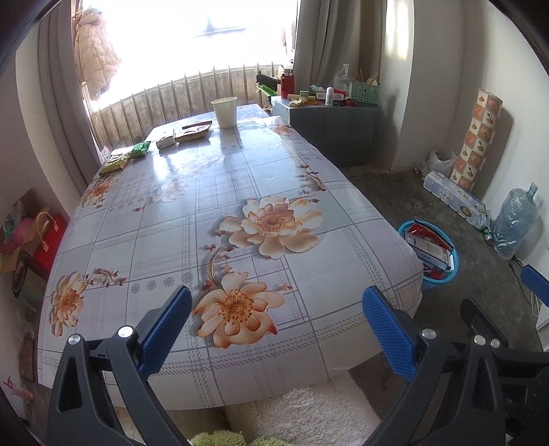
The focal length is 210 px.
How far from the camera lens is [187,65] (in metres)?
1.486

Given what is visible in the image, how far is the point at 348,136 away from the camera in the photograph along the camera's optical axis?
1078 millimetres

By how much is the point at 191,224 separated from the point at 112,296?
15.2 cm

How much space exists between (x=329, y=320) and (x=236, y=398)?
115 millimetres

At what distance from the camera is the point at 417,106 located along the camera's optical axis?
0.894 meters

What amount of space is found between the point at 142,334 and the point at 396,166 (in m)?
1.529

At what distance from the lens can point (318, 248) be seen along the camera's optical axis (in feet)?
0.793

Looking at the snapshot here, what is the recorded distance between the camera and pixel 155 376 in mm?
144

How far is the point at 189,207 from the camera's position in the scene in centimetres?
30.9

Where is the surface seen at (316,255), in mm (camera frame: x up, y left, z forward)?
(-28, -47, 235)

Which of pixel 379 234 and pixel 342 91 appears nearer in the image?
pixel 379 234

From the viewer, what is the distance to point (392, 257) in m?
0.225

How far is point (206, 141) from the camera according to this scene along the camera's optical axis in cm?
48.8

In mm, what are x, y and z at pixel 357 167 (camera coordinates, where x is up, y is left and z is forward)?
(403, -527, 1240)

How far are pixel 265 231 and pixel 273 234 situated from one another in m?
0.012

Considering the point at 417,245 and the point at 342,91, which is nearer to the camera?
the point at 417,245

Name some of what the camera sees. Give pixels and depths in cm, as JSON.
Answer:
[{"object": "small white box", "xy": [167, 141], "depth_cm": 49.1}, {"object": "yellow-green packet", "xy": [117, 162], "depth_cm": 43.7}, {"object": "green packet", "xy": [140, 150], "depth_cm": 47.1}, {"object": "tan wrapper", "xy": [193, 132], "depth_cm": 49.8}, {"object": "floral table", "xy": [240, 178], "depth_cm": 35.3}, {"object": "white paper cup", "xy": [225, 111], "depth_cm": 51.0}]

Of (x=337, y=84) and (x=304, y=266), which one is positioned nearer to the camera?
(x=304, y=266)
